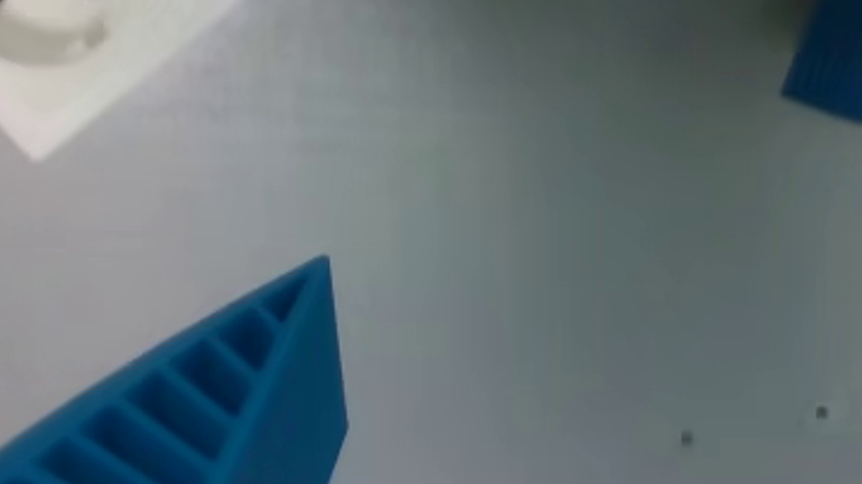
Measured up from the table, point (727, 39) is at 0.0 centimetres.
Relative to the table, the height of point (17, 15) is 3.4 centimetres.
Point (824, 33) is 3.2 centimetres above the table.
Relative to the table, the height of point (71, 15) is 3.3 centimetres.
